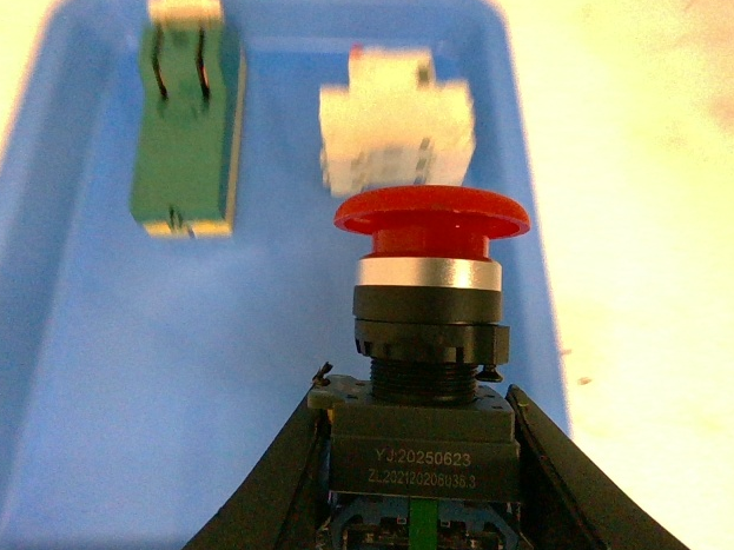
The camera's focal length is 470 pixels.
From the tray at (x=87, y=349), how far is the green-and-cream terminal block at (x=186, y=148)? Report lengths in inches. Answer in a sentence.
The green-and-cream terminal block at (x=186, y=148) lies at a distance from the tray at (x=87, y=349) of about 4.3 inches.

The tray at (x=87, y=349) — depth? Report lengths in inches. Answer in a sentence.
Relative to the camera, the tray at (x=87, y=349) sits at a depth of 8.9 inches.

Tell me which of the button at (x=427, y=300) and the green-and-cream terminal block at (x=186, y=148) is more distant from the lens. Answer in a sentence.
In this photo, of the button at (x=427, y=300) and the green-and-cream terminal block at (x=186, y=148), the more distant one is the green-and-cream terminal block.

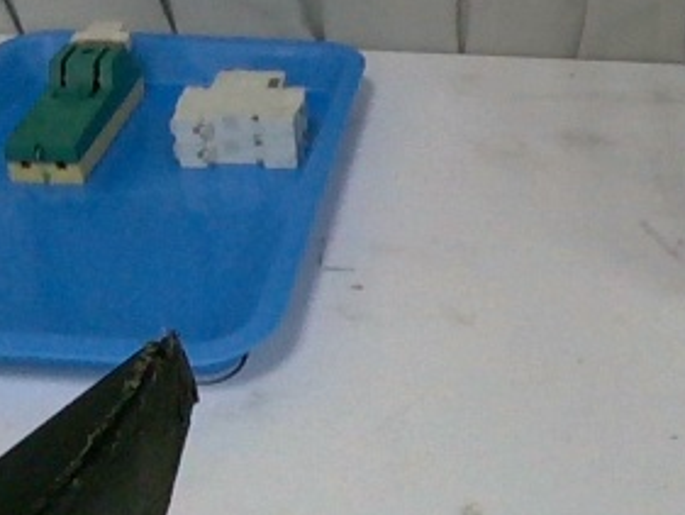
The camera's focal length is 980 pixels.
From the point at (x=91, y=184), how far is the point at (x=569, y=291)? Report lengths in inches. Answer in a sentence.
The point at (x=569, y=291) lies at a distance from the point at (x=91, y=184) of about 12.1 inches.

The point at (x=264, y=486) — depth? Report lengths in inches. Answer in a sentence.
Relative to the camera, the point at (x=264, y=486) sits at a depth of 16.7 inches.

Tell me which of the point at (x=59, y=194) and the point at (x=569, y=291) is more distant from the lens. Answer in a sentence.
In this photo, of the point at (x=59, y=194) and the point at (x=569, y=291), the more distant one is the point at (x=59, y=194).

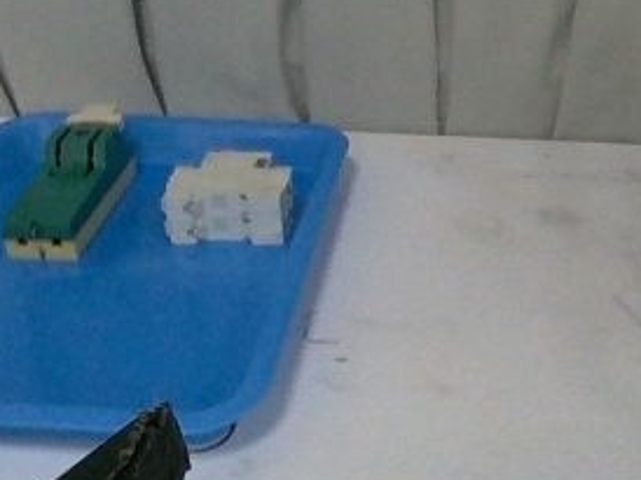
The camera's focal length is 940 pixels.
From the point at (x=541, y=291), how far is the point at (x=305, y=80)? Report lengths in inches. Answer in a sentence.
The point at (x=305, y=80) lies at a distance from the point at (x=541, y=291) of about 10.6 inches.

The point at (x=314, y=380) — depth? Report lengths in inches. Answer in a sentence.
Relative to the camera, the point at (x=314, y=380) sits at a depth of 20.3 inches.

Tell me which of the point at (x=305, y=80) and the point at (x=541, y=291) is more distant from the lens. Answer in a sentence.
In this photo, of the point at (x=305, y=80) and the point at (x=541, y=291), the more distant one is the point at (x=305, y=80).

